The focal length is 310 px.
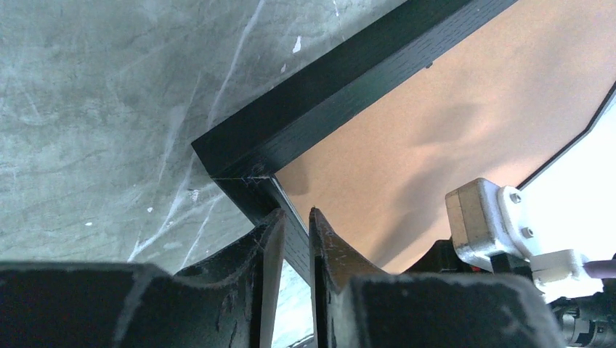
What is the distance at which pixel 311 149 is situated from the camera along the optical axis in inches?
5.97

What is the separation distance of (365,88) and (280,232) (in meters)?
0.072

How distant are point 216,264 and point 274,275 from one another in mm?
57

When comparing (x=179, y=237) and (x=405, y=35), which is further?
(x=179, y=237)

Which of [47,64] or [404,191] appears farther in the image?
[404,191]

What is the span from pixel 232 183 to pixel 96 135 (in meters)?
0.050

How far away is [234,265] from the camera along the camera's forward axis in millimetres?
79

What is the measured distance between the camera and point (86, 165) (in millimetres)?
113

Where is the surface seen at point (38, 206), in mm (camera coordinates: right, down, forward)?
(-97, 11, 112)

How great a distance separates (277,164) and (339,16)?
0.069m

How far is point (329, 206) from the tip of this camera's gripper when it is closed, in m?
0.046

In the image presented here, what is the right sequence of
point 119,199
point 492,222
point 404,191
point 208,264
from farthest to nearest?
point 404,191 > point 492,222 > point 119,199 > point 208,264

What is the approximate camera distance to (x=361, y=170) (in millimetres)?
184

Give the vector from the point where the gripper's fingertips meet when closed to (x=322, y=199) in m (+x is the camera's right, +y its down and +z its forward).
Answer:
(0.015, -0.004, 0.033)

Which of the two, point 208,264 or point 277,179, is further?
point 277,179

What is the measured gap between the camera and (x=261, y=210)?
14.5 cm

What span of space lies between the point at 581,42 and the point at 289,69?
0.843ft

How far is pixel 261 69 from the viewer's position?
0.423ft

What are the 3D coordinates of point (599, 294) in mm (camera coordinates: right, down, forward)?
(175, 71, 185)

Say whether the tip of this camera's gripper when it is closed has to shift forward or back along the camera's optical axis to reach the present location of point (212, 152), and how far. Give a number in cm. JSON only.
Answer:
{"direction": "back", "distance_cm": 2.5}

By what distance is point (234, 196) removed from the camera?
0.423 feet

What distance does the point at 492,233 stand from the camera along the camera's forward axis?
0.493 feet

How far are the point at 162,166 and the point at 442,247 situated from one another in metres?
0.177

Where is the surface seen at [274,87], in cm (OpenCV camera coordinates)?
(-1.4, -3.9, 13.7)

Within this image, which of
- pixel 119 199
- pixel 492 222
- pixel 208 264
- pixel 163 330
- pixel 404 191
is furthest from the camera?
pixel 404 191

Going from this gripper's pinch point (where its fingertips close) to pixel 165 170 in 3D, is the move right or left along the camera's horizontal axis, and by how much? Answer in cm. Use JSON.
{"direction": "left", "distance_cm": 5.4}

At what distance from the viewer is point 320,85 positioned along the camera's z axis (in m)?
0.130
